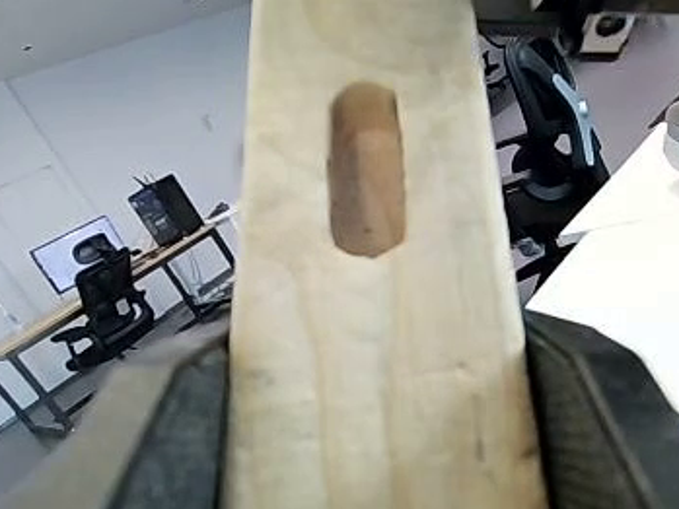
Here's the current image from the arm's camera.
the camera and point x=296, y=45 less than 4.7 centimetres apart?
No

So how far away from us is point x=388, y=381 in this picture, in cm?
7.8 centimetres

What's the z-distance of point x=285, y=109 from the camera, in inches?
3.8 inches

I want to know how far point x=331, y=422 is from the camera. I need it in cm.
7.6 centimetres

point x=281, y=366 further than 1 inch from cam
Yes

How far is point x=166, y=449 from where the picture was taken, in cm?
6.1 centimetres

